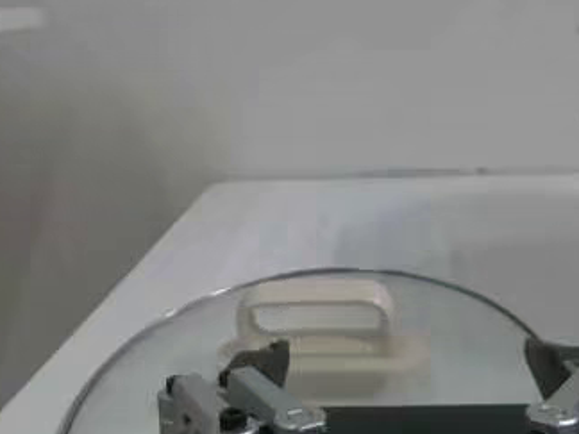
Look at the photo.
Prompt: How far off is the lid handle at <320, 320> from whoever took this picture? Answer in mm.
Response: 332 mm

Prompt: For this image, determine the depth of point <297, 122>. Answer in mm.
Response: 688 mm

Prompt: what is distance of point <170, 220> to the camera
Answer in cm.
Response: 77.0 cm

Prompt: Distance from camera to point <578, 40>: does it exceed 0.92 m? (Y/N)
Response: N

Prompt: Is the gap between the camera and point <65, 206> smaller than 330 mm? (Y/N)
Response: N

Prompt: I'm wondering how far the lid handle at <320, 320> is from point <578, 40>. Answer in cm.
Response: 46.0 cm

